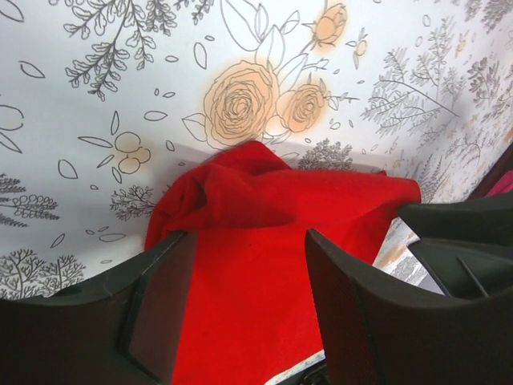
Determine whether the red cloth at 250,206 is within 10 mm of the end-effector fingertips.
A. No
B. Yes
A
